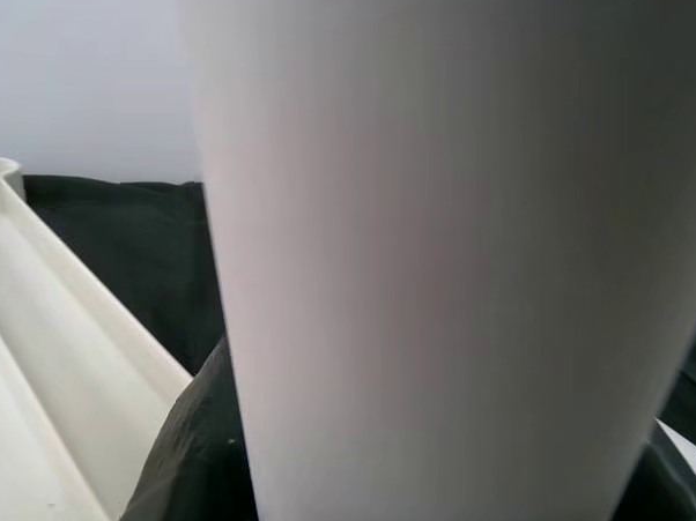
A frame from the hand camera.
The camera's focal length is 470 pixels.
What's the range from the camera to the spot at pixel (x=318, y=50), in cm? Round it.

5

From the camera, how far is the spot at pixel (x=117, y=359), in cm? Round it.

26

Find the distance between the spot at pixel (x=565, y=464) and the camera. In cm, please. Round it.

6

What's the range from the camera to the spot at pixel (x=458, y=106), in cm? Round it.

4

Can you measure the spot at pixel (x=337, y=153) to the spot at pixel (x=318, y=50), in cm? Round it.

1

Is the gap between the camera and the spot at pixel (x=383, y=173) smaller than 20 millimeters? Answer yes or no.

no

